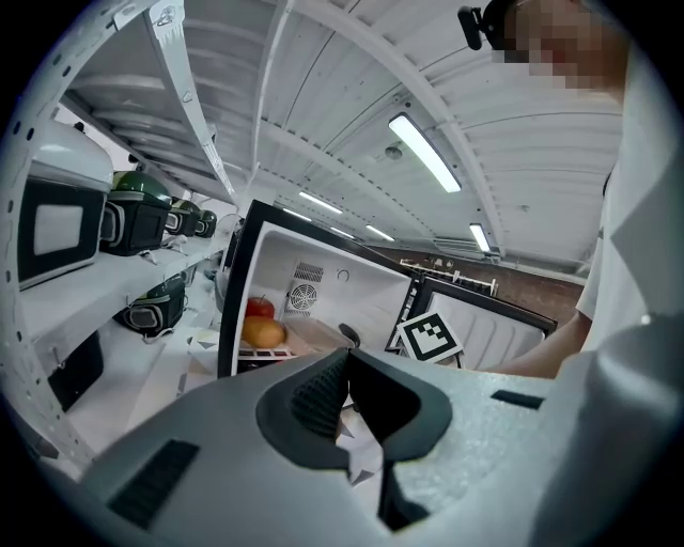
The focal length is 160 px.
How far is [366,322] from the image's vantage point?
19.40 inches

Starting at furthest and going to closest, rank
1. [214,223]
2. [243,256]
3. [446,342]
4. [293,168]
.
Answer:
[293,168], [214,223], [243,256], [446,342]

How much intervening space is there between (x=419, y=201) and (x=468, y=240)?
187.7 cm

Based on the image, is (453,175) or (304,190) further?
(304,190)

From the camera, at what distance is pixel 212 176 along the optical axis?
65.7 centimetres

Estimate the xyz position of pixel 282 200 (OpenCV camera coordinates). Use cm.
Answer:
(-187.6, -214.0, 450.4)

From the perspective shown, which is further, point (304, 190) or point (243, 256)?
point (304, 190)

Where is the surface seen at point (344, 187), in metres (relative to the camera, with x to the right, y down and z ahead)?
(0.004, -1.879, 3.405)

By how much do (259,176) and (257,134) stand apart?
149.44 inches

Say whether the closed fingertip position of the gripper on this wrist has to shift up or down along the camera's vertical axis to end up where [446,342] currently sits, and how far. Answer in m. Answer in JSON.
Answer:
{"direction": "down", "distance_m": 0.034}

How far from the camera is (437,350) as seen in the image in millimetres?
165

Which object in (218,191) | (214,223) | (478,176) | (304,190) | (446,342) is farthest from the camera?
(304,190)

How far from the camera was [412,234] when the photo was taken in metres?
4.623

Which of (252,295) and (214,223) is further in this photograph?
(214,223)

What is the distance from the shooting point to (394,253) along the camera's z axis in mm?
5117

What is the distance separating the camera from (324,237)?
9.84 inches

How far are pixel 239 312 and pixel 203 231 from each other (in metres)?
1.500

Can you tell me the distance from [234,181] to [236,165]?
3.342 m

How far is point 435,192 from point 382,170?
1.012 meters

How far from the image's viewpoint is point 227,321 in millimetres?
191

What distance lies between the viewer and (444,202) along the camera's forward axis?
8.542ft

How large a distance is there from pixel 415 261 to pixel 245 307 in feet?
16.429

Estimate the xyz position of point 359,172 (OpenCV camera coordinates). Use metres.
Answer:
(0.280, -1.816, 2.710)

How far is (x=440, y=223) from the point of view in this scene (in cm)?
347.5

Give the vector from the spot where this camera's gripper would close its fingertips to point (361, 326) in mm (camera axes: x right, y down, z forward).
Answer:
(48, 126, 390)

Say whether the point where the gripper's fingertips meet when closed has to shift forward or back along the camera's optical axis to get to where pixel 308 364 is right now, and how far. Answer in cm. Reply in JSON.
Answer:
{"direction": "back", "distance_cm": 3.0}

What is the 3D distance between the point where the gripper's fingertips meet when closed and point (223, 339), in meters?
0.206
